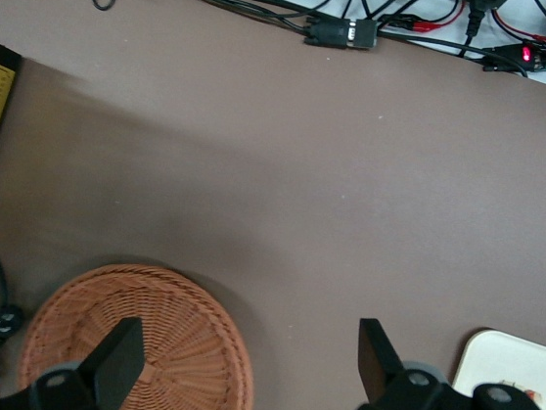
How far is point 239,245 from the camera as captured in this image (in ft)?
1.64

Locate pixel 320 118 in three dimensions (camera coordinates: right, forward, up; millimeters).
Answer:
(62, 491, 112)

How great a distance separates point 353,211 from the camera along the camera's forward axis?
488mm

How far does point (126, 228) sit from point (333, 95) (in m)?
0.33

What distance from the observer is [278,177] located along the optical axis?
496mm

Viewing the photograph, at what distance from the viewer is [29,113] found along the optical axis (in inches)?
20.57

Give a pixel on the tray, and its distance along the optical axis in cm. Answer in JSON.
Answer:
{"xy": [539, 367], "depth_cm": 47.0}

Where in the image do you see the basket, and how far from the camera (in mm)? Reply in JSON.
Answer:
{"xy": [161, 353], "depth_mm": 494}

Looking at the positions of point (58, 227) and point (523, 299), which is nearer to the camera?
point (523, 299)

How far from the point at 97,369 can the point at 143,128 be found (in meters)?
0.44

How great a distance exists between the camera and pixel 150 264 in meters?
0.51

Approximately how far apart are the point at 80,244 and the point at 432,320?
18.79 inches

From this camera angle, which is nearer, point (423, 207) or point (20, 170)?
point (423, 207)

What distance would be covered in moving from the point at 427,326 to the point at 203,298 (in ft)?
0.94

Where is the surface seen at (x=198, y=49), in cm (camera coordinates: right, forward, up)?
(-9.9, 50.3, 20.7)

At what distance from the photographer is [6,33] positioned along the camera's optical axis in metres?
0.53

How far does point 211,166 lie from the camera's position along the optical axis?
503 mm

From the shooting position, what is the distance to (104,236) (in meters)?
0.52
